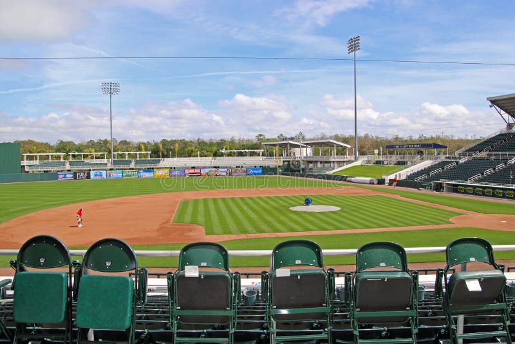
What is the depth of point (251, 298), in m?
4.965
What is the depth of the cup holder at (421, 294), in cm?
499.8
